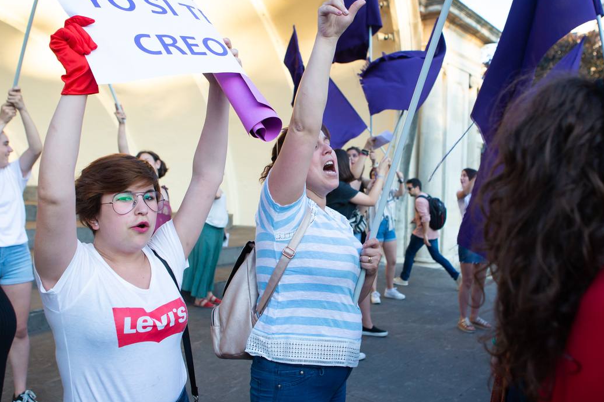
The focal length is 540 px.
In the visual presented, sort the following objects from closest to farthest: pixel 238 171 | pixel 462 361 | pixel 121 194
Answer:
pixel 121 194 → pixel 462 361 → pixel 238 171

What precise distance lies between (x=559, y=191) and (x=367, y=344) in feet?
15.3

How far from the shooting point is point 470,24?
10003mm

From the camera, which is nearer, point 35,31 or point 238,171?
point 35,31

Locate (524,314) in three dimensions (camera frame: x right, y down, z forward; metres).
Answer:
(0.40, 0.20, 0.95)

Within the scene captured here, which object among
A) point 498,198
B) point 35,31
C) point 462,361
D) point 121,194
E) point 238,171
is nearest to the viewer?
point 498,198

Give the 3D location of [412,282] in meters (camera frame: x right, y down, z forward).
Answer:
(1.77, 1.29, 8.55)

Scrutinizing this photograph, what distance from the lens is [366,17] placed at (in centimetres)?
585

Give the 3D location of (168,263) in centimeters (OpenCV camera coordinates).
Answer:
(-50, 23, 209)

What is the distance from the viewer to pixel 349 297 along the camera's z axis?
2.12 m

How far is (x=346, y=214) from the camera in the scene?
4980 millimetres

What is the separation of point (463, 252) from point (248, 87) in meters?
4.19

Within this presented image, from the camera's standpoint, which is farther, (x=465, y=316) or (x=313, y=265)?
(x=465, y=316)

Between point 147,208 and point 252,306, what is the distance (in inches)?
21.9

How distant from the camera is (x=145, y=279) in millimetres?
1970

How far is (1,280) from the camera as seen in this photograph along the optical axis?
3.96 meters

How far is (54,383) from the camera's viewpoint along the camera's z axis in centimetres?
429

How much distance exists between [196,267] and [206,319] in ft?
2.38

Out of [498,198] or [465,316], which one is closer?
[498,198]

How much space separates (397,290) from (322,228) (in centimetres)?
589

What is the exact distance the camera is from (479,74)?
11.0m

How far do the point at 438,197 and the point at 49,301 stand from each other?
919 cm

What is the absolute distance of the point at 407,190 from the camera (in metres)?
9.76
